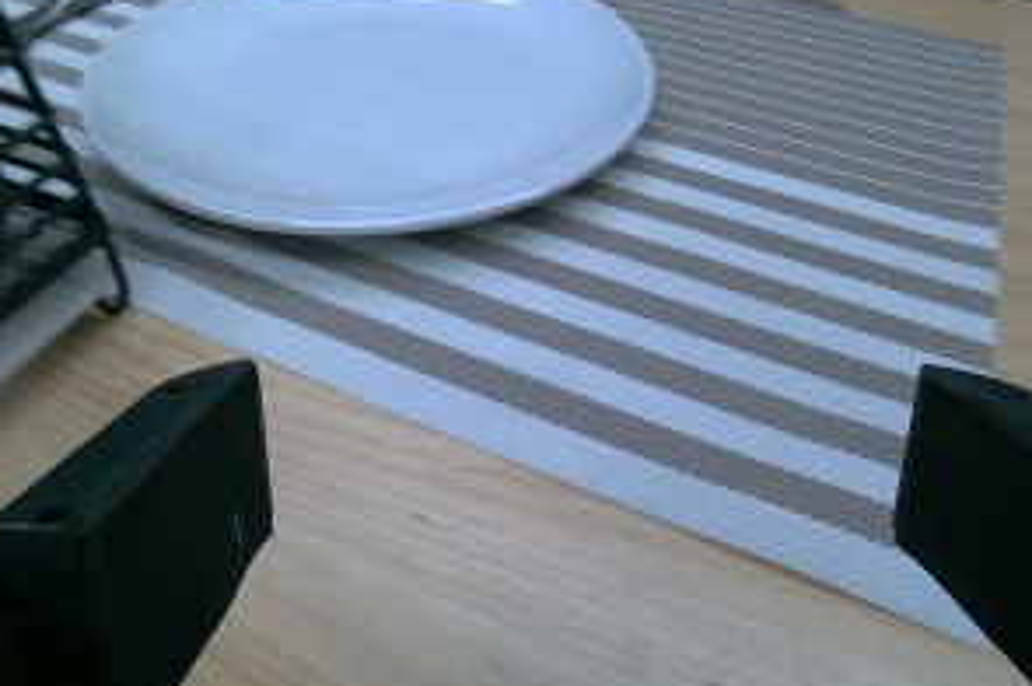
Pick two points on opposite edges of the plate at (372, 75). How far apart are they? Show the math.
Physical size ≈ 19.4 cm
Edge pixels: (82, 92), (652, 92)
Size in pixels = 652 - 82 = 570 px
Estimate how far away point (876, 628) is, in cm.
15.8
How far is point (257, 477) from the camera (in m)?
0.086
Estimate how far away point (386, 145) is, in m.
0.263
